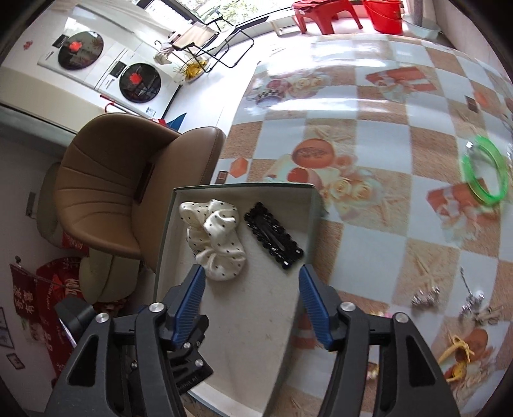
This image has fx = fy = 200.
check: width of the black hair clip at pixel column 262, row 223 < 1 centimetre?

No

i need the depth for the white polka-dot scrunchie at pixel column 212, row 222

21.3 centimetres

How long would the white polka-dot scrunchie at pixel column 212, row 222 be if I held it up to a ruler?

9.6 centimetres

